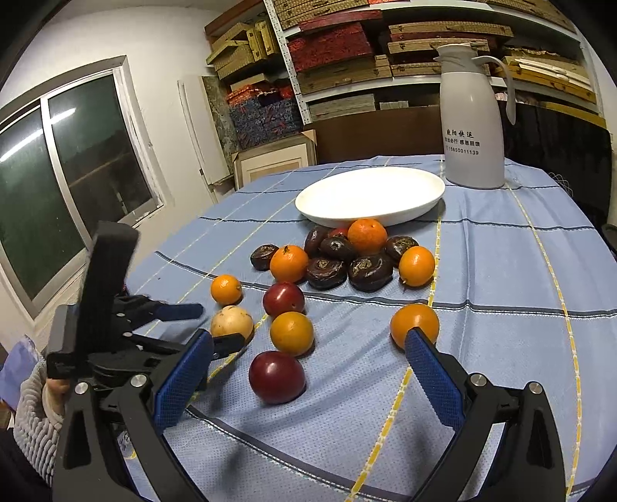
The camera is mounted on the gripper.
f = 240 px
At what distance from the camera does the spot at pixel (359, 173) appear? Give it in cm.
About 48.1 cm.
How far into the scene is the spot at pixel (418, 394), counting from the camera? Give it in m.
0.133 m from the camera.
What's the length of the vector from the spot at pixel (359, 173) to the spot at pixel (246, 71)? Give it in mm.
Just about 1492 mm.
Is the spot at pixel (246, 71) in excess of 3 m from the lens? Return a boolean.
False
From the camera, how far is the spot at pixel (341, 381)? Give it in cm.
The spot at pixel (341, 381) sits about 15.9 cm away.
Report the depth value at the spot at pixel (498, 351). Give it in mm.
Maybe 132 mm.
